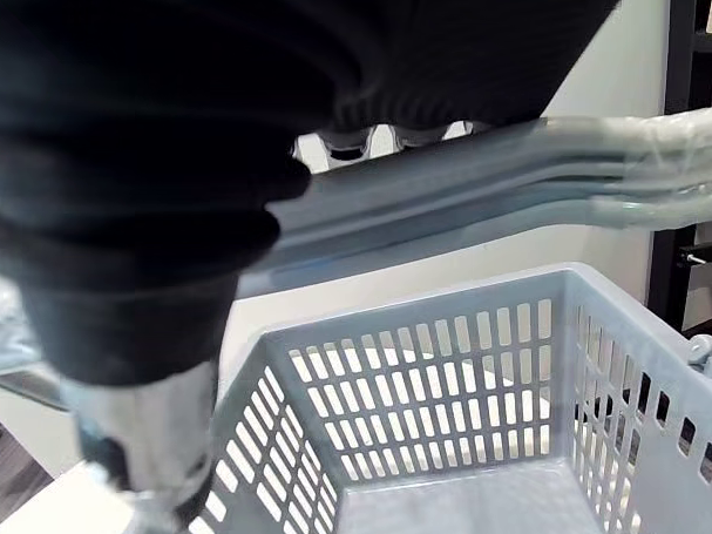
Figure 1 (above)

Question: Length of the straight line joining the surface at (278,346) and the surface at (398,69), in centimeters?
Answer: 26.8 centimetres

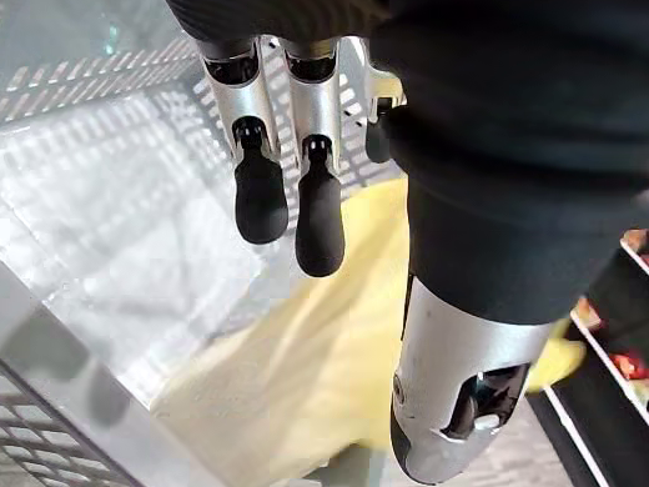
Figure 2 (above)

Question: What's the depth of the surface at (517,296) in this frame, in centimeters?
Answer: 6.5 centimetres

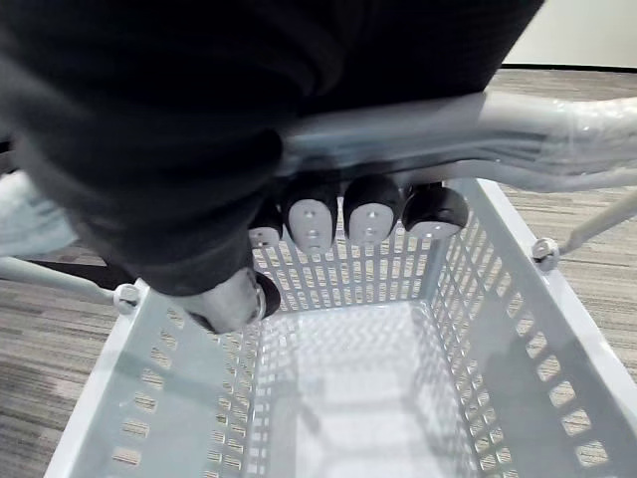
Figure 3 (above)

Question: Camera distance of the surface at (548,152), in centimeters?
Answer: 6.7 centimetres

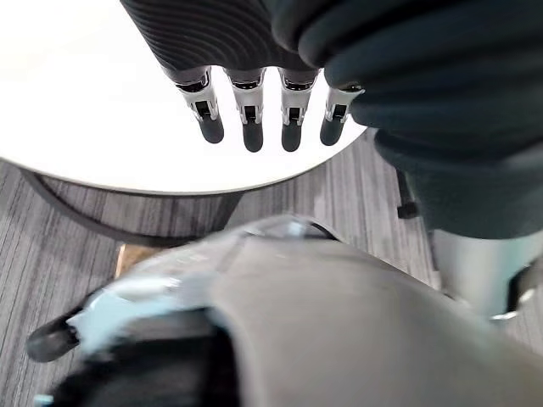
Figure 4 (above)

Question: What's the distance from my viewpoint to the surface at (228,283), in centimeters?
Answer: 19.9 centimetres

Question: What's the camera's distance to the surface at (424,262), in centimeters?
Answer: 77.8 centimetres

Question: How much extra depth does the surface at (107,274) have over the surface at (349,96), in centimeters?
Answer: 39.3 centimetres

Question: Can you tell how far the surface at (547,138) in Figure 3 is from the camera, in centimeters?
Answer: 6.5 centimetres

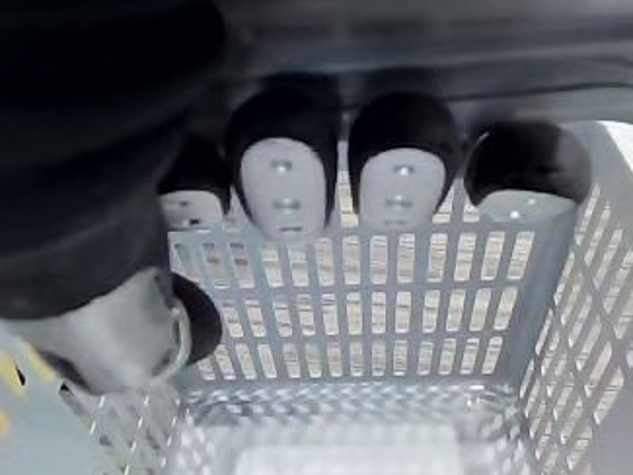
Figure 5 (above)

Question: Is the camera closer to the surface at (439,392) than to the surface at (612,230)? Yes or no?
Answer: No

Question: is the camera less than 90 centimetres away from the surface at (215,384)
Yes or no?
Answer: Yes

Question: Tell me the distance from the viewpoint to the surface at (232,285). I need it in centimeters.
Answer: 32.3 centimetres

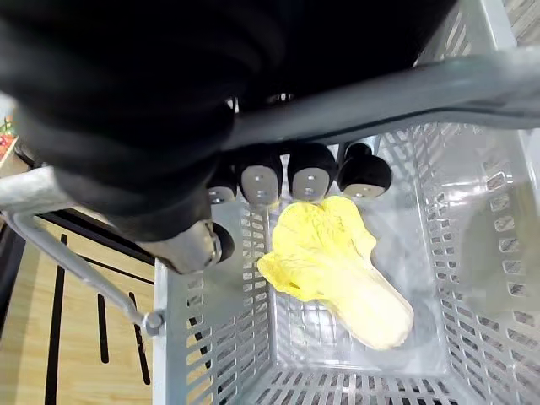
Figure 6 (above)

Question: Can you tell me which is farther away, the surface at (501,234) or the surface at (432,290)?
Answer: The surface at (432,290)

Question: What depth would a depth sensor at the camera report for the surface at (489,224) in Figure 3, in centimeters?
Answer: 20.8 centimetres

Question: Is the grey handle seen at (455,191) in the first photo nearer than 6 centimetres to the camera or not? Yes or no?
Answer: No

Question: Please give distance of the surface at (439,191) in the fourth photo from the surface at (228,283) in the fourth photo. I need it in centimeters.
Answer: 15.8 centimetres

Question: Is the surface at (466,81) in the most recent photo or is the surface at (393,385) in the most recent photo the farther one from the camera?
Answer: The surface at (393,385) in the most recent photo

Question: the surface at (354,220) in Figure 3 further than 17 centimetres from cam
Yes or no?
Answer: No

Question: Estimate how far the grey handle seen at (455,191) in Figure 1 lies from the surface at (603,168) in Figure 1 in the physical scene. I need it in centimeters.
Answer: 3.1 centimetres

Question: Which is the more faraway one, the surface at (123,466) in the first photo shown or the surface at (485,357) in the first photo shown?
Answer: The surface at (485,357) in the first photo shown

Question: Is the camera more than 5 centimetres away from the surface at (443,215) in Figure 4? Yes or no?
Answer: Yes

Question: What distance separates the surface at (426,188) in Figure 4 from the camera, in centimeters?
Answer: 9.1 centimetres

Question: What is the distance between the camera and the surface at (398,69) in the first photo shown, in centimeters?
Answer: 6.3 centimetres

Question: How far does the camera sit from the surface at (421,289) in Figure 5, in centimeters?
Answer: 32.4 centimetres

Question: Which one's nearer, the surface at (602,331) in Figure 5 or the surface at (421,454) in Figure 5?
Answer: The surface at (602,331) in Figure 5

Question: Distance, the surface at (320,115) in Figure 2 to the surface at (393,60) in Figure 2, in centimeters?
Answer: 9.3 centimetres

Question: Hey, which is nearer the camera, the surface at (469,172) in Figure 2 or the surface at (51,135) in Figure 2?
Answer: The surface at (469,172) in Figure 2

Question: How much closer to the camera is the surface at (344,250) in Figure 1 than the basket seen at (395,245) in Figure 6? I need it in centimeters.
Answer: 21.7 centimetres

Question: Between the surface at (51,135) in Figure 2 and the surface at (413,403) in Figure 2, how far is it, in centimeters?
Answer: 34.1 centimetres

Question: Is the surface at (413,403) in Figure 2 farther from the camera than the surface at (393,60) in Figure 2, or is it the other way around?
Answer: The surface at (413,403) in Figure 2

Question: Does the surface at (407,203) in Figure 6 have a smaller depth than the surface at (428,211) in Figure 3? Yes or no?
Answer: No

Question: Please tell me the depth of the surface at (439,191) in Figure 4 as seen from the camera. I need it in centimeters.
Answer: 8.9 centimetres

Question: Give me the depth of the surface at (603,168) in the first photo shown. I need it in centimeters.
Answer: 7.8 centimetres

